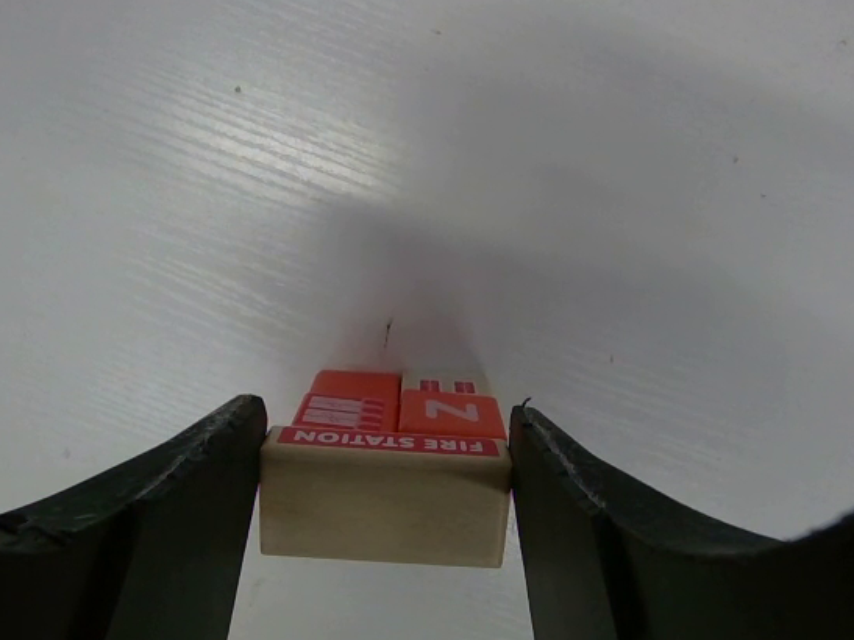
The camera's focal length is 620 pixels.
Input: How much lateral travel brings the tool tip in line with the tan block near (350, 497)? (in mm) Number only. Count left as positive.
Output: +8
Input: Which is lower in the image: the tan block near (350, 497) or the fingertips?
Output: the tan block near (350, 497)
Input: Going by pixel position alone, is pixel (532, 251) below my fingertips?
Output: no
